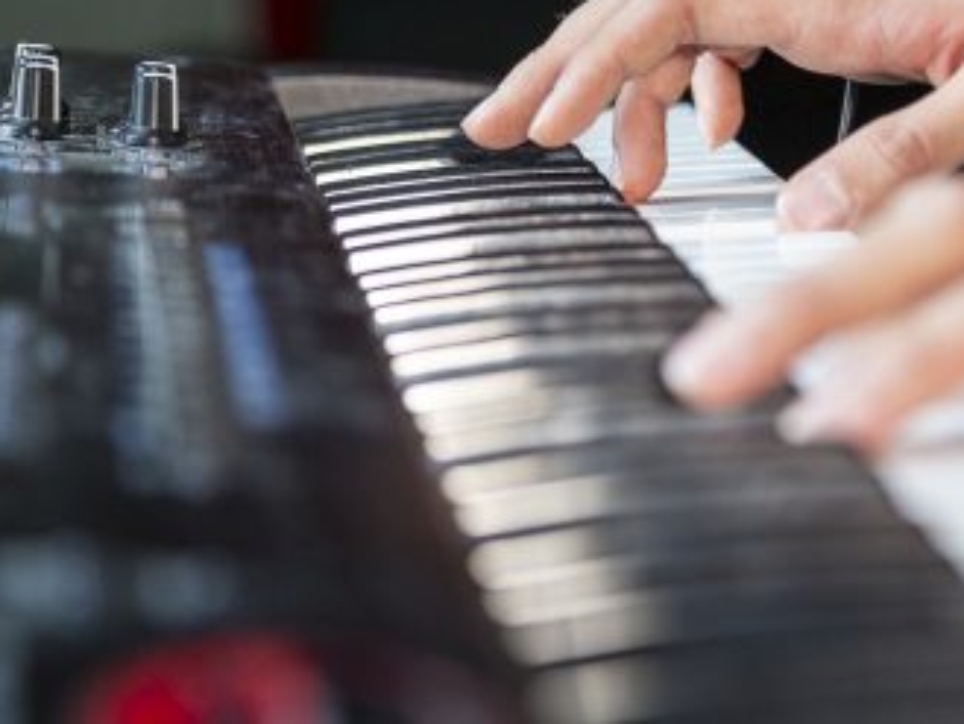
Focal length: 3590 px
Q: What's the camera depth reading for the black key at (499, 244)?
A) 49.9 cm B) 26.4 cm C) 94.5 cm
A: C) 94.5 cm
